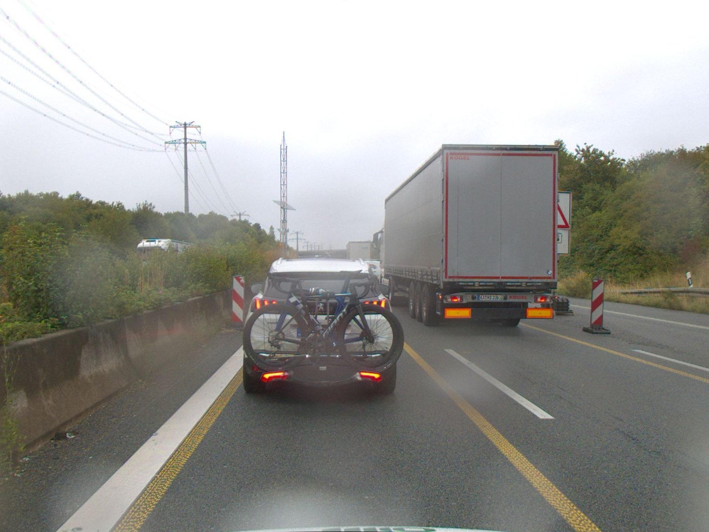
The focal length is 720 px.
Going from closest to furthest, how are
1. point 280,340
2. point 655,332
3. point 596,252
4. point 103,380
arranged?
point 280,340 → point 103,380 → point 655,332 → point 596,252

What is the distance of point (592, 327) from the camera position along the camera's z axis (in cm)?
1683

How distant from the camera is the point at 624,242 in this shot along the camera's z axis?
40121mm

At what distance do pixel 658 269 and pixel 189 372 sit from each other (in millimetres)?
30363

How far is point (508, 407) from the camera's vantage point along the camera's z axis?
25.5ft

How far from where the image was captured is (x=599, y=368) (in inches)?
424

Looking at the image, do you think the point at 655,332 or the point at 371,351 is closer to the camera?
the point at 371,351

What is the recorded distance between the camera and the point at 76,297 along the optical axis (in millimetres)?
7635

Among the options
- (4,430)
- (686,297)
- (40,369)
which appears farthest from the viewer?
(686,297)

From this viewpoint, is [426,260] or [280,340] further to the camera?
[426,260]

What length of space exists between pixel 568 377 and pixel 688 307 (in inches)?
688

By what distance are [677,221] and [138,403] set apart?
3645 centimetres

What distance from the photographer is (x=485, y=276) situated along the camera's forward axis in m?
15.2

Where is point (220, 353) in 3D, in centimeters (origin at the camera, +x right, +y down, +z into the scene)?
(-229, 143, 1223)

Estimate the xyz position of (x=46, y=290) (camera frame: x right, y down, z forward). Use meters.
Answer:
(-3.32, 0.25, 7.67)

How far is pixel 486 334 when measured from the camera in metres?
15.7

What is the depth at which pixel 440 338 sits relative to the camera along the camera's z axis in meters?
15.0

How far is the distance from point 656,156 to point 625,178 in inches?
99.1

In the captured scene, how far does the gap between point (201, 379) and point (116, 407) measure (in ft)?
6.39

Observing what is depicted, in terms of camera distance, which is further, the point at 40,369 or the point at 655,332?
the point at 655,332

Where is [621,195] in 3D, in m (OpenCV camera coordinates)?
(17.12, -4.32, 46.12)

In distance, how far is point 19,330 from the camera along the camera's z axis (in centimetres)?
601

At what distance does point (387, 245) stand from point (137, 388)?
68.8 ft
